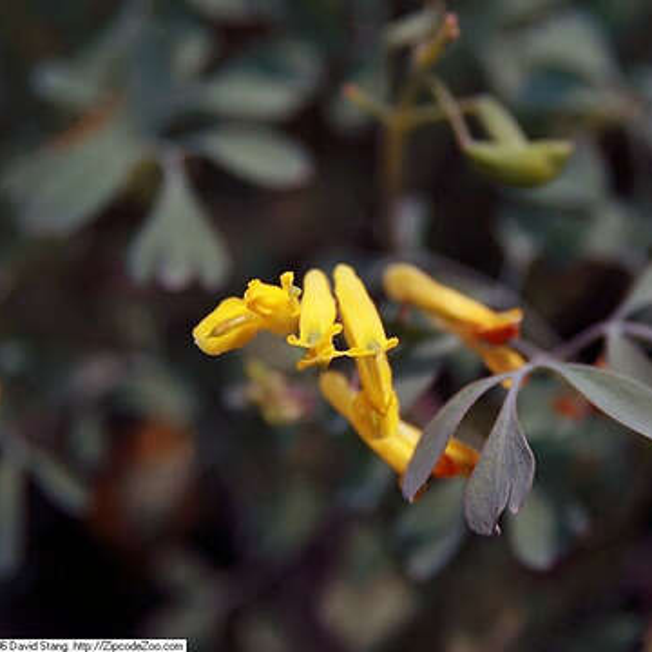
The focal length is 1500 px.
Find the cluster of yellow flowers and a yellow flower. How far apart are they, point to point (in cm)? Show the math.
Cluster of yellow flowers: at (363, 345), depth ≈ 13.7 cm
Yellow flower: at (368, 350), depth ≈ 13.6 cm
Gap in the image plane ≈ 0.1 cm
Depth gap = 13.7 - 13.6 = 0.1 cm
Straight-line distance = √(gap in the image plane² + depth gap²) = √(0.1² + 0.1²) = 0.1 cm
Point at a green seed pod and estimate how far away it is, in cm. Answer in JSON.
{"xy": [520, 162], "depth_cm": 15.6}
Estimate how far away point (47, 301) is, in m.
0.215
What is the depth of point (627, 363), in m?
0.160
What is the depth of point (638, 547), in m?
0.214
